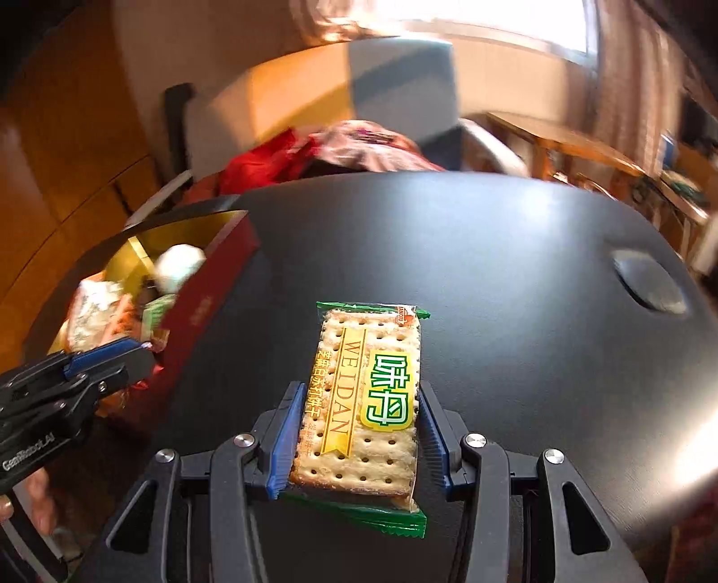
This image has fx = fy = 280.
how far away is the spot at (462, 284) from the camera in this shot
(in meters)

Its depth is about 0.245 m.

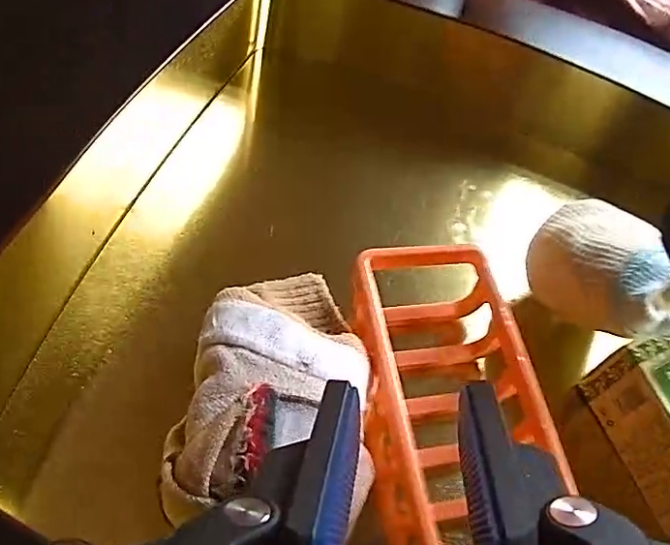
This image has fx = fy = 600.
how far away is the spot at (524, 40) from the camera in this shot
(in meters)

Its depth is about 0.393 m.

